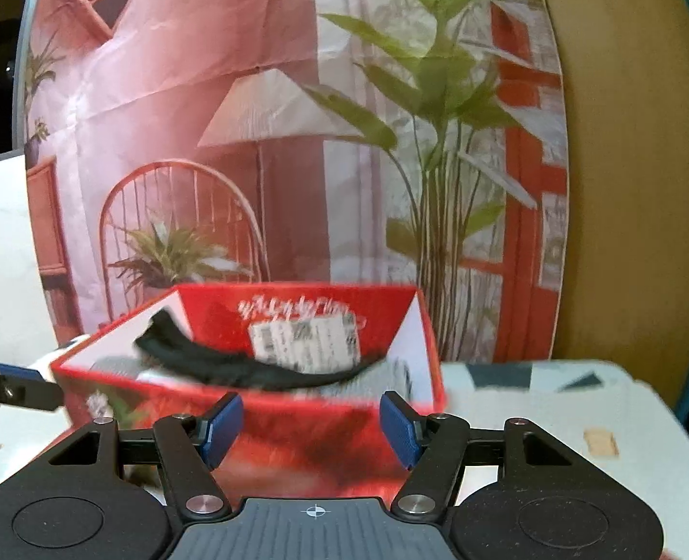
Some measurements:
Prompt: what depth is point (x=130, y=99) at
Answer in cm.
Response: Point (x=130, y=99) sits 56.0 centimetres from the camera.

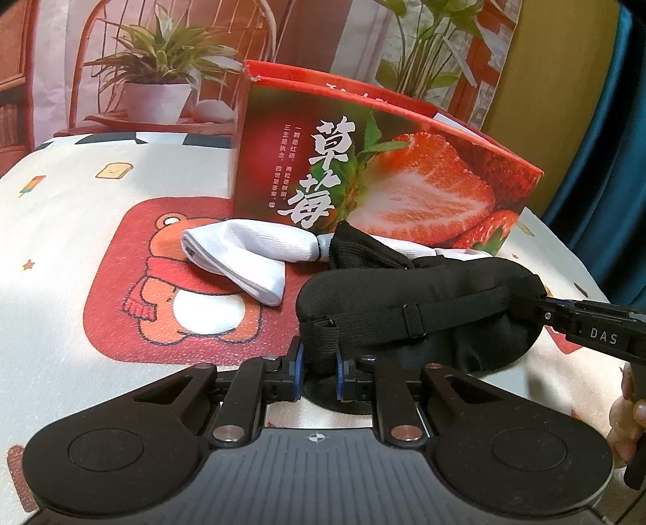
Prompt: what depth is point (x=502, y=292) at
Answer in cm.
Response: Point (x=502, y=292) sits 20.0 centimetres from the camera.

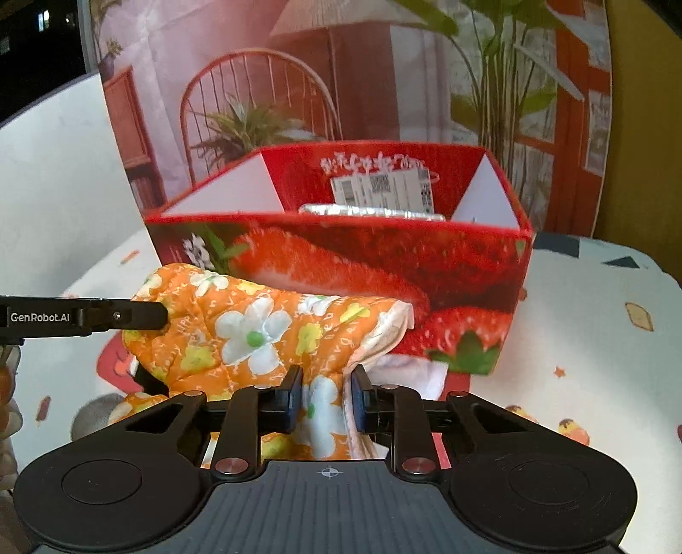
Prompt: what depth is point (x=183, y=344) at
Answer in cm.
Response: Point (x=183, y=344) sits 16.4 centimetres from the camera.

